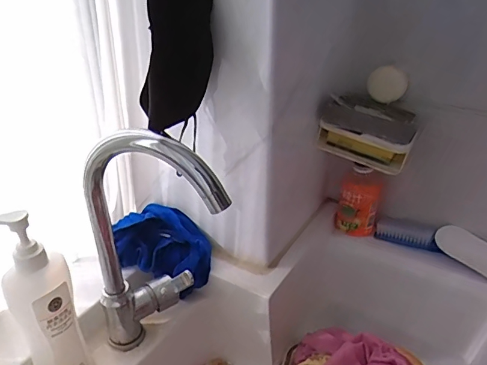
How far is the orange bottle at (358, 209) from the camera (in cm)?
75.3
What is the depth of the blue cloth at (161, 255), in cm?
66.7
